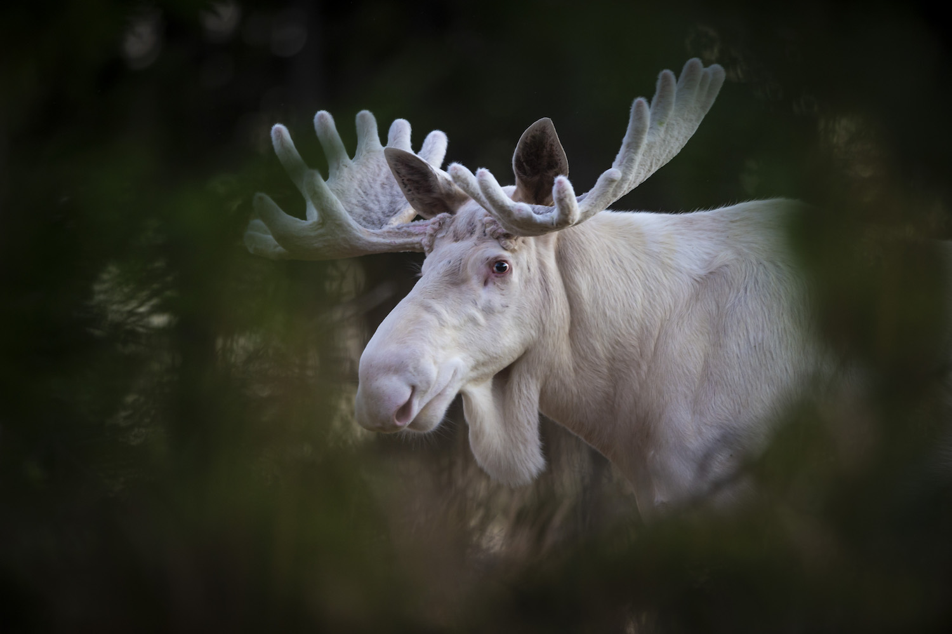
estimated depth of the albino moose at (563, 297): 287 centimeters.
